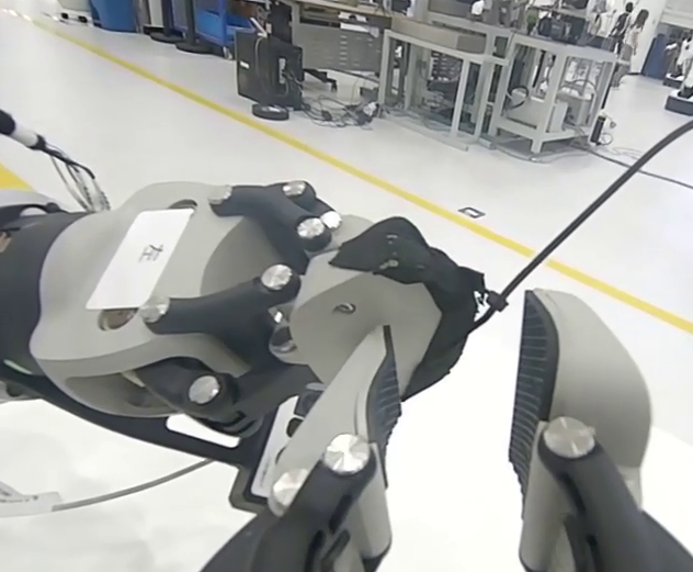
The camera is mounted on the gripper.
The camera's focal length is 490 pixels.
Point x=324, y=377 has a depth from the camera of 14 cm.
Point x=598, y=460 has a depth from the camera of 7 cm.
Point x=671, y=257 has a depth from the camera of 237 cm.
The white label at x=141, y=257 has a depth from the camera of 16 cm.
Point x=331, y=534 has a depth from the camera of 7 cm.
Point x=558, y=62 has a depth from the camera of 343 cm.
